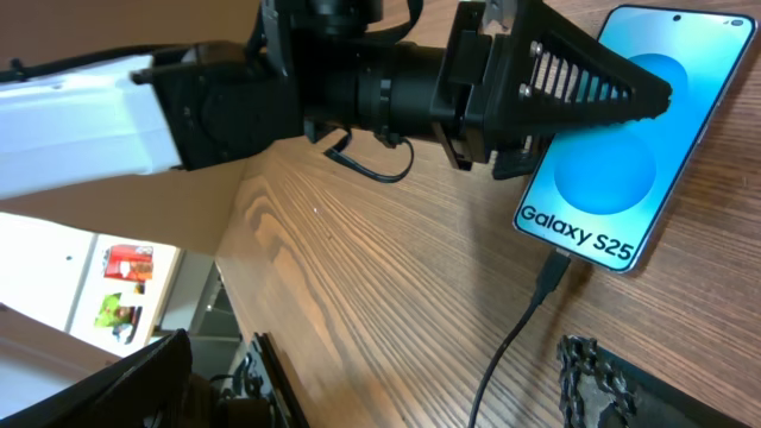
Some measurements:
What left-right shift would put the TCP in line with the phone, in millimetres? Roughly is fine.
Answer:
136 millimetres right
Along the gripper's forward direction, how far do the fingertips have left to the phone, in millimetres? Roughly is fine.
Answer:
145 millimetres
